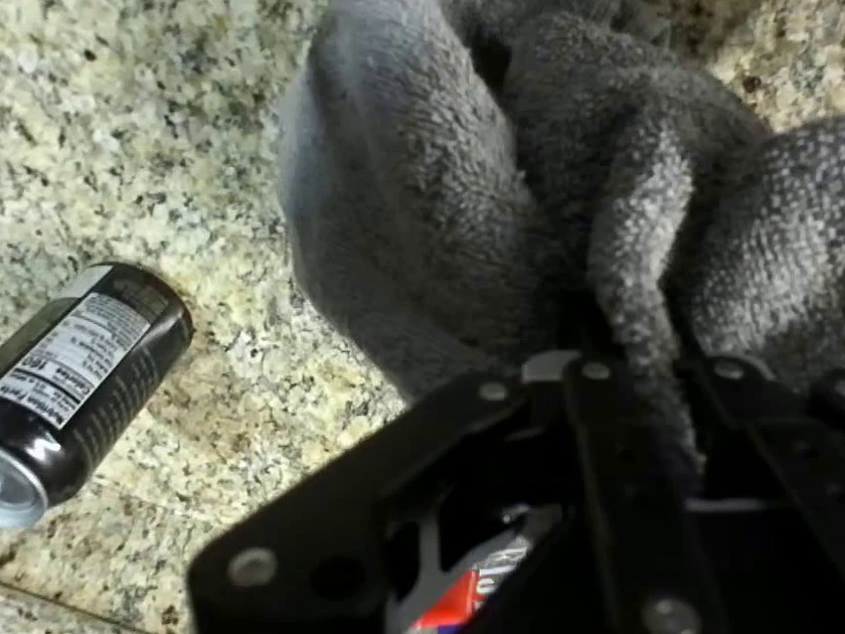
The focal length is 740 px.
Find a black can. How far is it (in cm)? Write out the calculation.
Position in the image: (29, 421)
Endpoints: (5, 342), (107, 451)
Apparent size = sqrt((107 - 5)^2 + (451 - 342)^2) = 149 px
Actual size ≈ 6.4 cm
Distance from the camera = focal length * actual size / apparent size = 740 * 6.4 / 149 = 31.8 cm
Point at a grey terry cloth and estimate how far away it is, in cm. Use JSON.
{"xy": [682, 209], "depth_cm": 14.3}
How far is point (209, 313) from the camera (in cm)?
39.7
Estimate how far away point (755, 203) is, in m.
0.138
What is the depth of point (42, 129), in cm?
34.8
